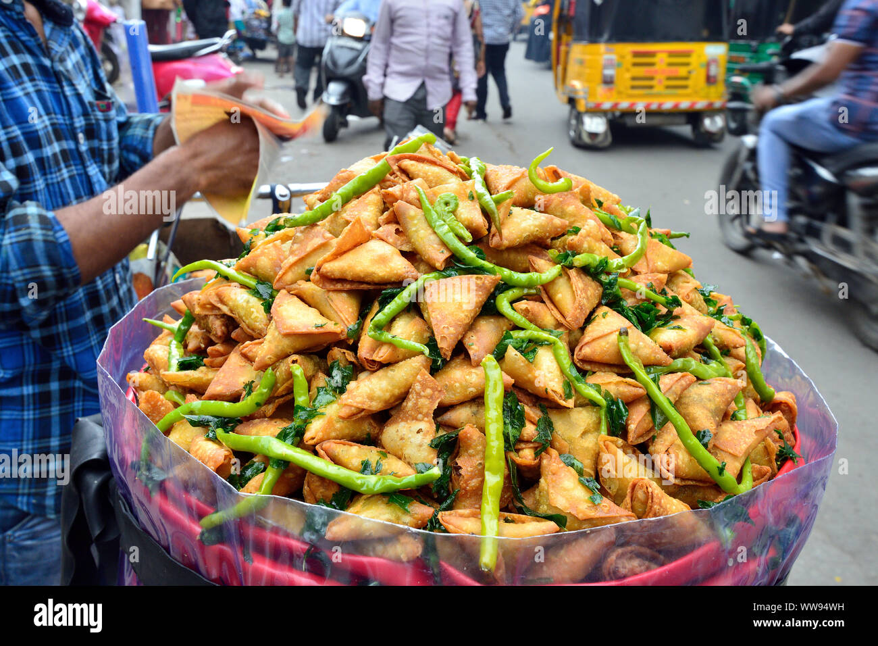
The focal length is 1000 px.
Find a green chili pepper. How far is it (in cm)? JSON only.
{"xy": [325, 467], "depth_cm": 77.9}
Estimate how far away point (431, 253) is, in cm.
86.0
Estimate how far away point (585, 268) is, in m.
0.896
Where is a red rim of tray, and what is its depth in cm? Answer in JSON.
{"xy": [378, 565], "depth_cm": 73.9}
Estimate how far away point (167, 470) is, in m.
0.804
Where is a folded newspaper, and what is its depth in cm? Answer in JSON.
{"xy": [229, 107], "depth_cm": 105.2}
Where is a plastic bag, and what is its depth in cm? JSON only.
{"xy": [429, 555], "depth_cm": 73.3}
